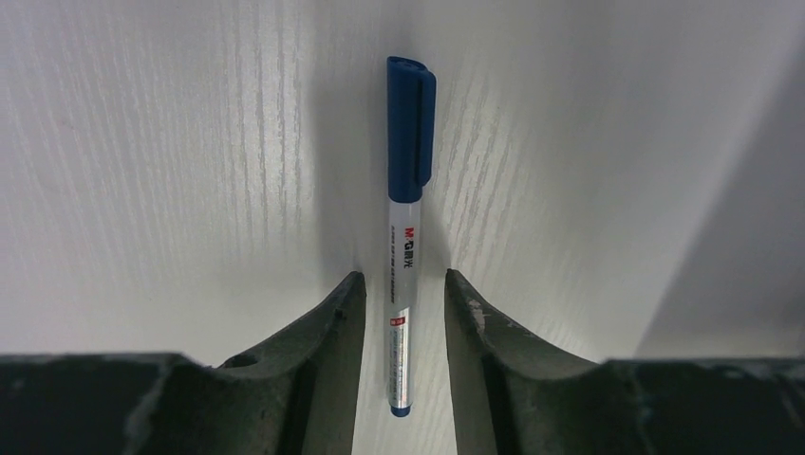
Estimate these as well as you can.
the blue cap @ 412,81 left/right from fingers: Right 3 millimeters.
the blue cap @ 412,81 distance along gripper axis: 23 millimeters.
